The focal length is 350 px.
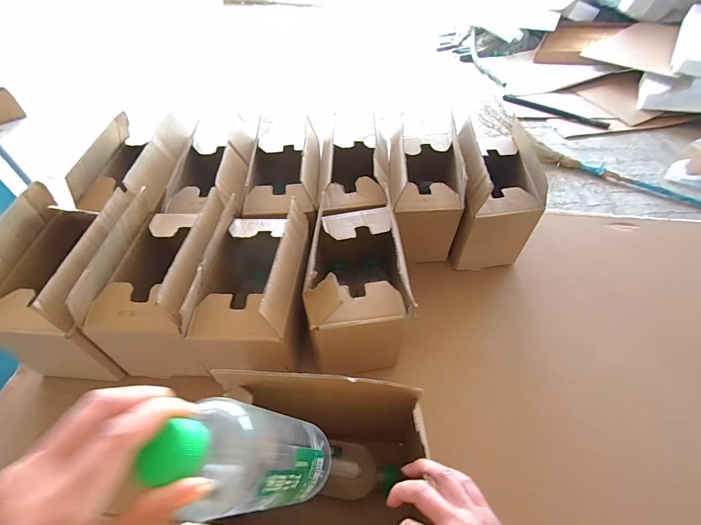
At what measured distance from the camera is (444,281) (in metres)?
0.768

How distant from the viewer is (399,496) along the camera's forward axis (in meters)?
0.303

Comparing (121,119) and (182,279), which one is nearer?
(182,279)

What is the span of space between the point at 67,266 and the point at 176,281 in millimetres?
145

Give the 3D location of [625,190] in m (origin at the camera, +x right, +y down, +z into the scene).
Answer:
(1.634, -0.426, 2.057)

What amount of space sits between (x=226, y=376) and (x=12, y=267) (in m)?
0.395

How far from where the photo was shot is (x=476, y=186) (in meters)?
0.606

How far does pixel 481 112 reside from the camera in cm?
241.3

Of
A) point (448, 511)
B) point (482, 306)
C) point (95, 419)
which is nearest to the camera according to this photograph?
point (95, 419)

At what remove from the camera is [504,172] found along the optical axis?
0.729 meters

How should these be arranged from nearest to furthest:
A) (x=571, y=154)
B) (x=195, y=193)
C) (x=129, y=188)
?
(x=129, y=188) → (x=195, y=193) → (x=571, y=154)

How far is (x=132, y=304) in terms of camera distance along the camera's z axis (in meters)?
0.475

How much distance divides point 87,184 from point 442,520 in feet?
2.331

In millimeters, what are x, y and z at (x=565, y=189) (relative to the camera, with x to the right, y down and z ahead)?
(1310, -443, 2114)

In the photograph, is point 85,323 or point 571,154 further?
point 571,154

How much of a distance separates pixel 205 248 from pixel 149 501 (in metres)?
0.360

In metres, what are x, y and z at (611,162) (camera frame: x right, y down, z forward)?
(1.677, -0.642, 2.228)

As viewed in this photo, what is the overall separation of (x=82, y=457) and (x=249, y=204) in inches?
19.98

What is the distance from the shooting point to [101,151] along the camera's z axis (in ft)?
2.068

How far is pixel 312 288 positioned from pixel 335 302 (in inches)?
2.17

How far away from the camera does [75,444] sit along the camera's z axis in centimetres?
15.7

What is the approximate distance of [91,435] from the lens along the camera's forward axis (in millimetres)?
161
